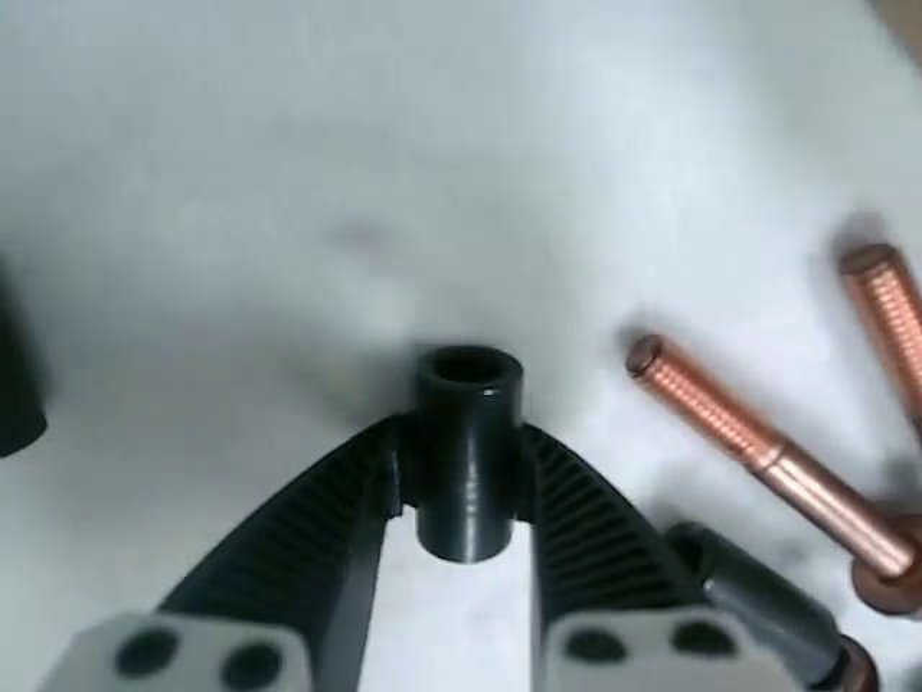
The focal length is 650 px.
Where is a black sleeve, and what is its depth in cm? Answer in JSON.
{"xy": [467, 397], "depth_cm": 11.2}
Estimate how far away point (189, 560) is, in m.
0.13
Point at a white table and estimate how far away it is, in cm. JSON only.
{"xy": [218, 172], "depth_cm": 9.8}
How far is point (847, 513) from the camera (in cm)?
11.9
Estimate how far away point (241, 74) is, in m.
0.09
